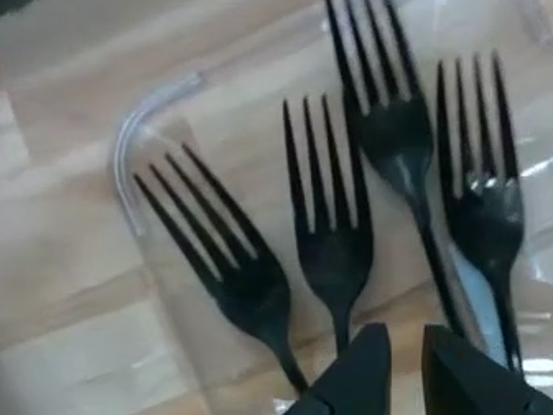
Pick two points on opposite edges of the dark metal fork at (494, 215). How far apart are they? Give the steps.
Actual size ≈ 2.2 cm
Edge pixels: (448, 221), (521, 212)
Apparent size = √((521 - 448)² + (221 - 212)²) = 74 px
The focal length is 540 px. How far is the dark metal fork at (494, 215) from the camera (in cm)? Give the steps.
Distance = focal length × actual size / apparent size = 540 × 2.2 / 74 = 16.1 cm
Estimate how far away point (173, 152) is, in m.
0.171
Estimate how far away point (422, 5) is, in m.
0.166
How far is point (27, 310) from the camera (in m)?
0.175
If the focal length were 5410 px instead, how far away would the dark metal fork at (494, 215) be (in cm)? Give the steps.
Distance = focal length × actual size / apparent size = 5410 × 2.2 / 74 = 160.8 cm
